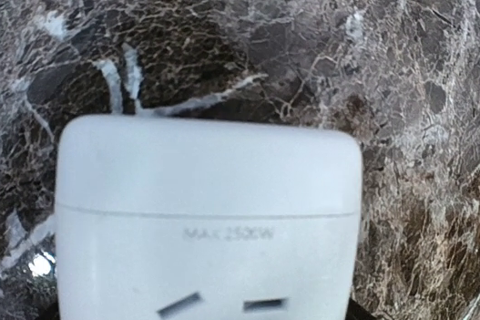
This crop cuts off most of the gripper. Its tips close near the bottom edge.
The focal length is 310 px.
### I need to know whether the rounded white cube adapter at pixel (208, 233) is less than 100 millimetres from the hand's fingertips.
[A] Yes [B] No
A

